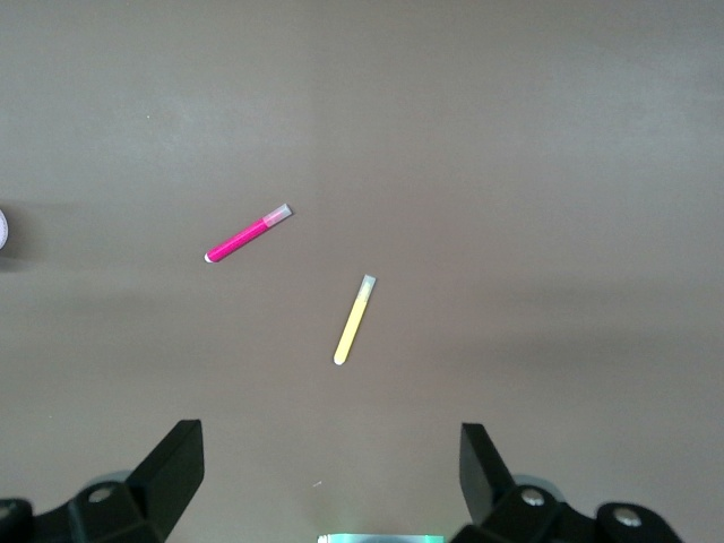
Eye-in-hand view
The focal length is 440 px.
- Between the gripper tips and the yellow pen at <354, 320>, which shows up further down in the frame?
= the gripper tips
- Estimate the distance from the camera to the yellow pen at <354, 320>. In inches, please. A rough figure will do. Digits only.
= 24
